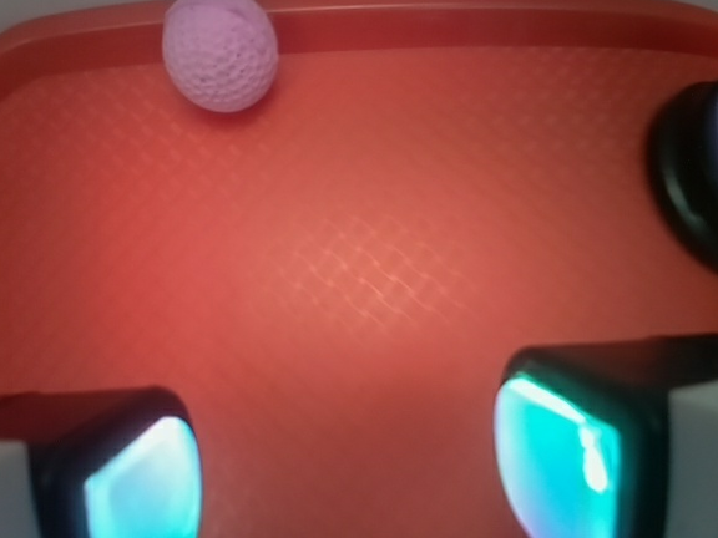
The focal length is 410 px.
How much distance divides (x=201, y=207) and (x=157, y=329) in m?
0.048

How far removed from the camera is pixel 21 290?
0.478 ft

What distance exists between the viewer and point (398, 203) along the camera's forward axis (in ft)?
0.520

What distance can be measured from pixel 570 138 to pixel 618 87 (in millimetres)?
37

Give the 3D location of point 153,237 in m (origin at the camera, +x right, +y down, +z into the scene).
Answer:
(-0.077, -0.012, 0.151)

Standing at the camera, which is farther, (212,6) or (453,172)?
(453,172)

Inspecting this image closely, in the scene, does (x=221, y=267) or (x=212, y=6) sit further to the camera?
(x=221, y=267)

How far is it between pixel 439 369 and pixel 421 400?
0.042ft

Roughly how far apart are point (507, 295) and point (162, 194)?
0.137 meters

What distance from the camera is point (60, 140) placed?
0.155m

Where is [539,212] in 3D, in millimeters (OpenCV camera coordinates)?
(71, -22, 161)

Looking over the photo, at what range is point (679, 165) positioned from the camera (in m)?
0.152

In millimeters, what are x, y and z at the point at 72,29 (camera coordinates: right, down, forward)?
(-114, -96, 150)

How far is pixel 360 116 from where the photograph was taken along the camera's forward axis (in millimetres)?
163

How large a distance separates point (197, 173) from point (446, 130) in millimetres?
100

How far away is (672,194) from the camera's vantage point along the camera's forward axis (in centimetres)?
15.5

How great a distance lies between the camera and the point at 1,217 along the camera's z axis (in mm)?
149

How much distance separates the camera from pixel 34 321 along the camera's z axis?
0.474 feet

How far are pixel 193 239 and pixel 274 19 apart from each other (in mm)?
92

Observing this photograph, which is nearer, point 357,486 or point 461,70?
point 357,486

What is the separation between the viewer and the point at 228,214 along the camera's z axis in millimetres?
154
